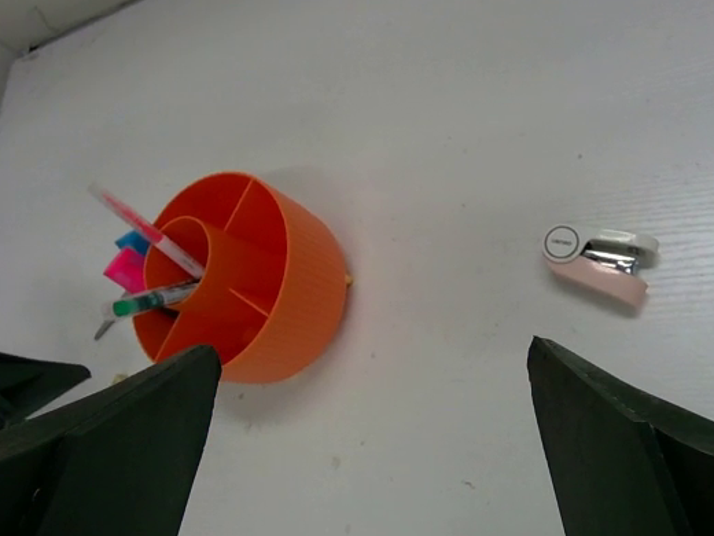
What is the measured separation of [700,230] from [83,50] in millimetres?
777

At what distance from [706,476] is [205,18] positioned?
0.68m

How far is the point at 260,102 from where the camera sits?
1.786ft

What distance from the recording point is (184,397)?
12.8 cm

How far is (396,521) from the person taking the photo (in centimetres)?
36.1

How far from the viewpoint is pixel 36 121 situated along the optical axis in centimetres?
76.9

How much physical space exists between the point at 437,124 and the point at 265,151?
0.575 feet

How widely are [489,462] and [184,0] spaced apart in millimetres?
620

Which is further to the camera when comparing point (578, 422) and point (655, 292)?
point (655, 292)

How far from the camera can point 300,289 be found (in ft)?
1.17

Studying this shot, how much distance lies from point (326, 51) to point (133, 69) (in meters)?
0.29

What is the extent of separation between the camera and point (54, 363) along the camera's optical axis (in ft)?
1.50

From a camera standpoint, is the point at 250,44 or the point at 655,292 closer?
the point at 655,292

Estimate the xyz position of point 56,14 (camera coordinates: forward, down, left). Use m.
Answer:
(0.800, -0.359, 0.425)

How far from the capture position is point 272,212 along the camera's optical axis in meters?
0.40

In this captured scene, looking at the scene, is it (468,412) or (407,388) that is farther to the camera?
(407,388)

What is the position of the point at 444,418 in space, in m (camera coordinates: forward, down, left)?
(0.363, 0.102, -0.059)

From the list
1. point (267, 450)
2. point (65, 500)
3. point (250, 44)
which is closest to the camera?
point (65, 500)

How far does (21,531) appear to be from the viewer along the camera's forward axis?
7.3 centimetres

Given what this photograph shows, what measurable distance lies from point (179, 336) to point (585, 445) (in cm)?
33.3

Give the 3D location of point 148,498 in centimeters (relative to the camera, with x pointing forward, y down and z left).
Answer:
(10.8, 4.6, 4.1)

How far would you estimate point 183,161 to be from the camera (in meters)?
0.58

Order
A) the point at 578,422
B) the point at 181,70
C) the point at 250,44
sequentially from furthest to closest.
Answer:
the point at 181,70
the point at 250,44
the point at 578,422
